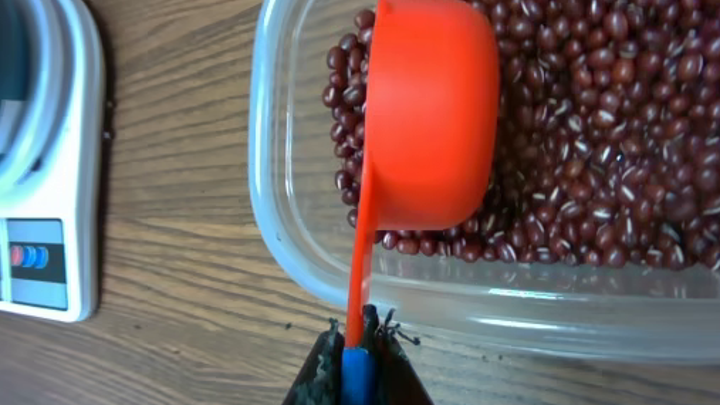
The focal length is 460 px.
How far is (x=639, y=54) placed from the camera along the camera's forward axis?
0.428 ft

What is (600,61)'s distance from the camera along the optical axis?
0.14 meters

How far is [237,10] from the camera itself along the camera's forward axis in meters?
0.25

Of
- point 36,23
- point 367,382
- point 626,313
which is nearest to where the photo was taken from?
point 367,382

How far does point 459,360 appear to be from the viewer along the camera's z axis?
0.18 metres

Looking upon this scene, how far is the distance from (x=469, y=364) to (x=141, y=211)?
0.20 meters

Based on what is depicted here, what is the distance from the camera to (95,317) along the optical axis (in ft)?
0.94

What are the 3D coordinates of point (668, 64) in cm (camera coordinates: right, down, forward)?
(8.8, -3.9, 12.7)

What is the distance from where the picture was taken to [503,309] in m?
0.11

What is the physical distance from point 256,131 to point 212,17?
0.15 meters

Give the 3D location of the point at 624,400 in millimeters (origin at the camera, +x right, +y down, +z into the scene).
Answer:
(88, 65, 152)

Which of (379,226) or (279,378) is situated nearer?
(379,226)

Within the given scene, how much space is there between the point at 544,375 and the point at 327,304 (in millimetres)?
93

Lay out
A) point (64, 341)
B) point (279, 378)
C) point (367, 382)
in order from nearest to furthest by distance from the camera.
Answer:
point (367, 382) → point (279, 378) → point (64, 341)

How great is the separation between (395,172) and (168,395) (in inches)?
8.59

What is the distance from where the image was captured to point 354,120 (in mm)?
156

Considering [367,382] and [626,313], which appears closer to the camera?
[367,382]

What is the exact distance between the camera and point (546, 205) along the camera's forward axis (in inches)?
5.64

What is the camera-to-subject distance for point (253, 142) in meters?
0.14

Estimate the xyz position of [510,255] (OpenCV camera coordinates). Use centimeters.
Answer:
(4.7, 1.6, 14.3)

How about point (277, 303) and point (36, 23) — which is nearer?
point (277, 303)

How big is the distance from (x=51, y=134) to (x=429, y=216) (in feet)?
0.86

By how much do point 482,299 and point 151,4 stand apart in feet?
0.91
